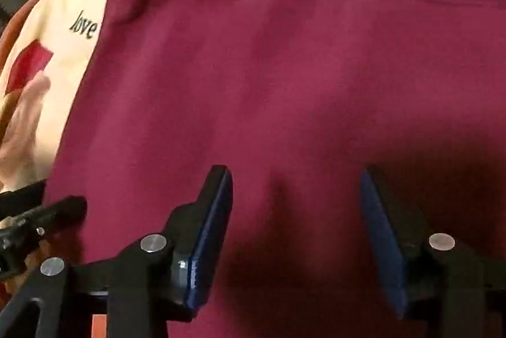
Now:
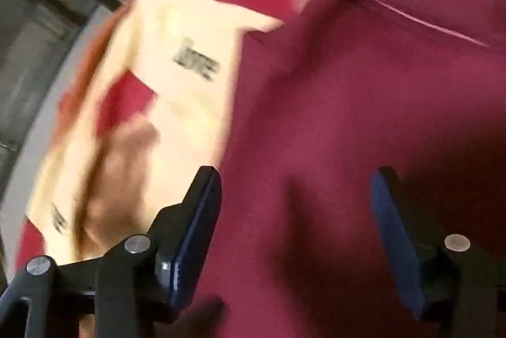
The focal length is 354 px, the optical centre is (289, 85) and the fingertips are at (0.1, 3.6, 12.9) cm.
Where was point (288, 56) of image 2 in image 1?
[126, 6]
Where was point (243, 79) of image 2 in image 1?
[102, 30]
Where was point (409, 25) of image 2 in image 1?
out of view
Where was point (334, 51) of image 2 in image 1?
out of view
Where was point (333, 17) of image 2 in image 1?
out of view
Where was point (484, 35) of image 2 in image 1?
out of view
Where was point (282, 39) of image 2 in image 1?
out of view
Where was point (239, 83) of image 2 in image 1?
[100, 34]
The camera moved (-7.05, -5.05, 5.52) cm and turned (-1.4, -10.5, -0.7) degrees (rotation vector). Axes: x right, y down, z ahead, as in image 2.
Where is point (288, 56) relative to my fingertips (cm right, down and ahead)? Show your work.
Match in image 1: (126, 6)
Lens distortion: too large to triangulate
Depth by eye ≈ 19.7 cm
Right of the camera = (x - centre x) * depth / focal length = (288 - 289) * 19.7 / 354 = -0.1 cm
Down from the camera = (y - centre y) * depth / focal length = (56 - 85) * 19.7 / 354 = -1.6 cm
From the fingertips = (right, down, depth) - fingertips = (-0.1, -1.6, 19.7) - (0.1, 3.6, 12.9) = (-0.2, -5.2, 6.8) cm
Is that point where the fingertips would close? no
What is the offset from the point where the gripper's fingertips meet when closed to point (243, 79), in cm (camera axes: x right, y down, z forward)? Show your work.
Match in image 1: (102, 30)
Lens distortion: too large to triangulate
Depth by eye ≈ 20.8 cm
Right of the camera = (x - centre x) * depth / focal length = (243 - 289) * 20.8 / 354 = -2.7 cm
Down from the camera = (y - centre y) * depth / focal length = (79 - 85) * 20.8 / 354 = -0.4 cm
From the fingertips = (right, down, depth) - fingertips = (-2.7, -0.4, 20.8) - (0.1, 3.6, 12.9) = (-2.8, -4.0, 7.9) cm
Is that point where the fingertips would close? no
